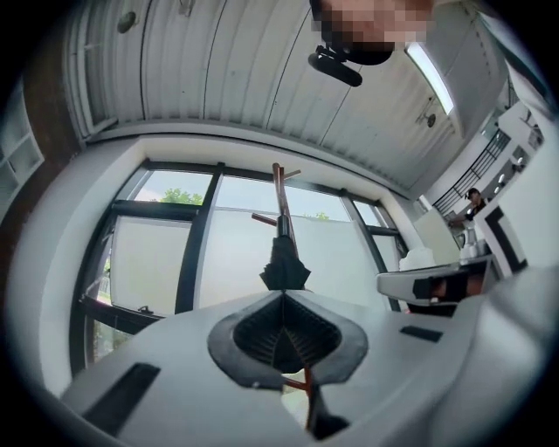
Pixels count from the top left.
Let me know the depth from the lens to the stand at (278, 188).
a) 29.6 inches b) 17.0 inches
b
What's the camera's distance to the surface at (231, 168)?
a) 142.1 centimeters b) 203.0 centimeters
a
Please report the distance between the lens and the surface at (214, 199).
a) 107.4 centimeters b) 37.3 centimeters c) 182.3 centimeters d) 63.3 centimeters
a
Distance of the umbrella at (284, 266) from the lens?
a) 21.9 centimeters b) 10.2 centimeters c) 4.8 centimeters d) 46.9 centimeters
a
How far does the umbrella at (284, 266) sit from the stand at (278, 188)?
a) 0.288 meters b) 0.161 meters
a
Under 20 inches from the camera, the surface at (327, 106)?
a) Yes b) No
b
